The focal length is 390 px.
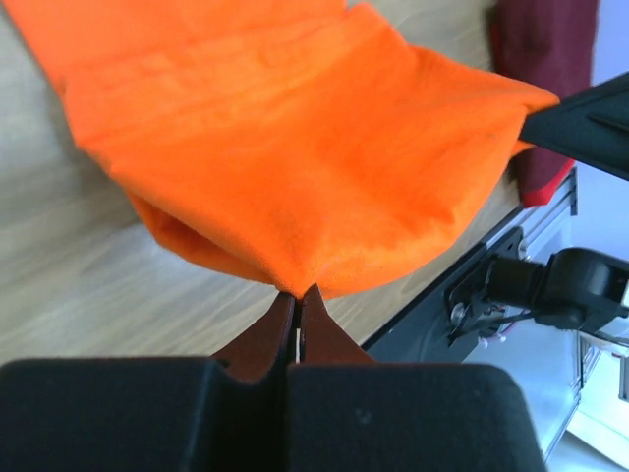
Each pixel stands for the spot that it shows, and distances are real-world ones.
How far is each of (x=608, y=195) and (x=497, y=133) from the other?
0.590 m

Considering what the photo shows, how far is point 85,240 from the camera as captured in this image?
0.211 meters

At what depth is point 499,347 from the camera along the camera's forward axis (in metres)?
0.582

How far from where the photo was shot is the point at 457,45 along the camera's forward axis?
1.352 feet

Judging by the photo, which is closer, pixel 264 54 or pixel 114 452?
pixel 114 452

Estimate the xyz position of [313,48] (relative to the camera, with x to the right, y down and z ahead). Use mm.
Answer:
(-3, -134, 268)

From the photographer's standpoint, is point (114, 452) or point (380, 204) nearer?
point (114, 452)

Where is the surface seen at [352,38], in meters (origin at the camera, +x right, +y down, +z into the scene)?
(0.026, -0.149, 0.283)

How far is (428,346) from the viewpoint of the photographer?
0.449 m

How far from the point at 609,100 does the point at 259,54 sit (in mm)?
206

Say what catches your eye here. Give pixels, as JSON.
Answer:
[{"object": "cloth", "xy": [295, 177]}]

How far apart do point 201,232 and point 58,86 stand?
115 mm

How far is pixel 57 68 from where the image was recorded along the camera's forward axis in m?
0.191

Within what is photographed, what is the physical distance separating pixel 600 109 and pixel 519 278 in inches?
11.55

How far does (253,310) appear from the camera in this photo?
28.8 centimetres

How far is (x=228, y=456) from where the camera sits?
45mm

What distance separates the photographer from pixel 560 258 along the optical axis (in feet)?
1.414
